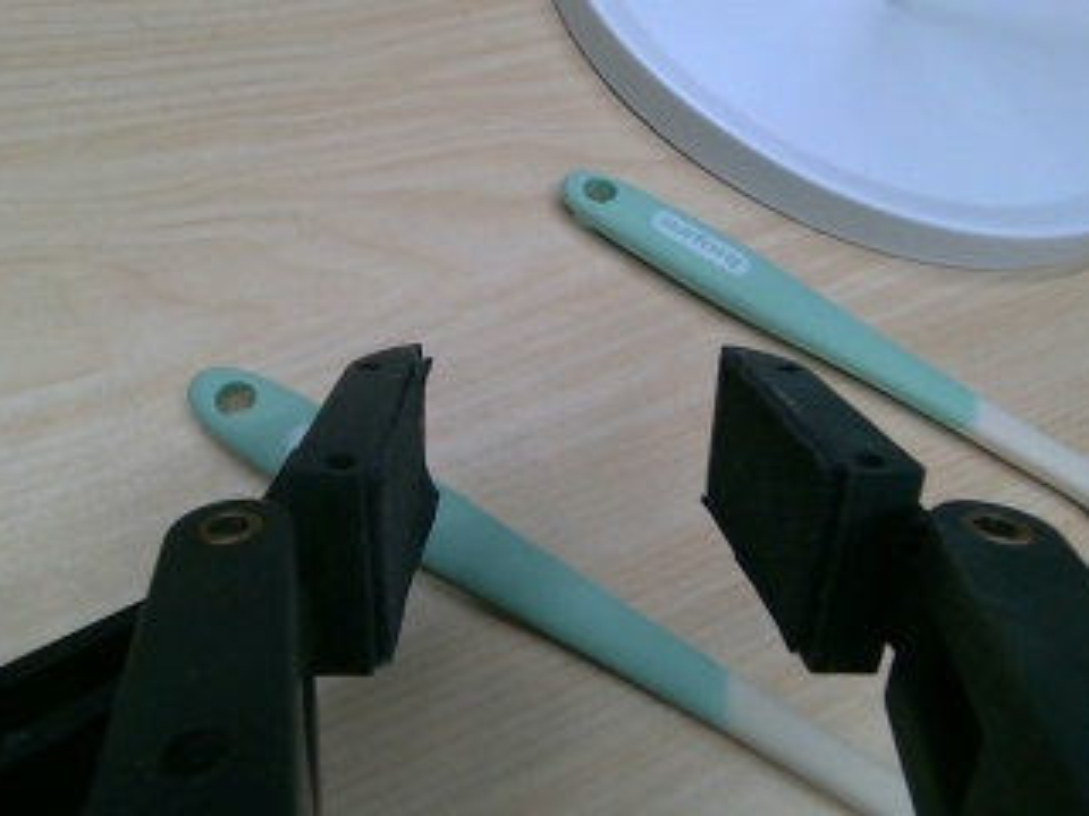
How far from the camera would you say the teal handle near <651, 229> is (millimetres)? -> 167
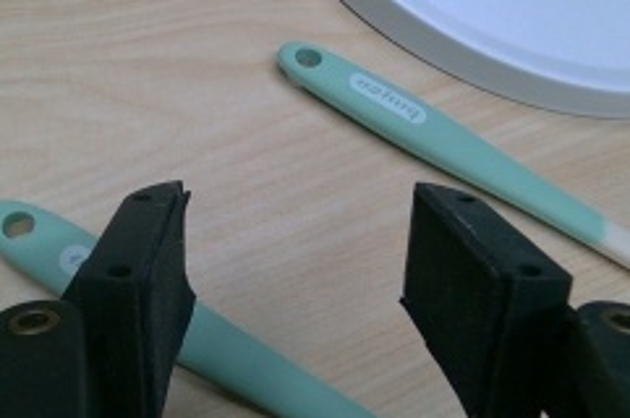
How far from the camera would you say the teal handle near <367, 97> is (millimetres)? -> 162
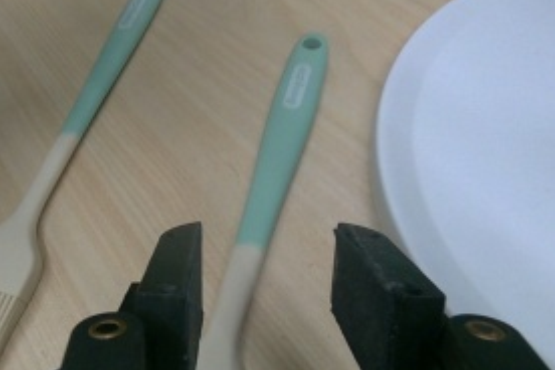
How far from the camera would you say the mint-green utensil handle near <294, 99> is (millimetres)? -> 170
